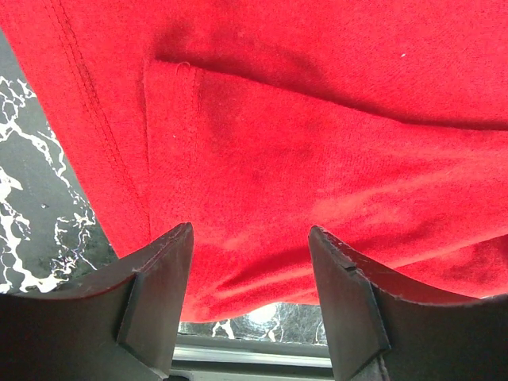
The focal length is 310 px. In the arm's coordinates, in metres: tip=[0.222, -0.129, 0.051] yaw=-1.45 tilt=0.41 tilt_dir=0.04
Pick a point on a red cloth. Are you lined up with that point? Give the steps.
Red cloth: at (352, 118)
Going straight down, the gripper lands at: (249, 198)
Gap right in the picture ≈ 0.051 m
Gap up in the picture ≈ 0.049 m
Picture right, in the arm's axes = (cos(yaw), sin(yaw)) = (cos(-1.45), sin(-1.45)) = (0.121, -0.993)
Picture up, in the arm's axes = (-sin(yaw), cos(yaw)) = (0.993, 0.121)
Move = gap right × picture right + gap up × picture up = 0.051 × (0.121, -0.993) + 0.049 × (0.993, 0.121) = (0.055, -0.045) m
Goal = tip + move = (0.222, -0.129) + (0.055, -0.045) = (0.277, -0.174) m
Length of the move = √(0.055² + (-0.045)²) = 0.071 m
Lined up (within 0.02 m)? 0.071 ≥ 0.02, so no
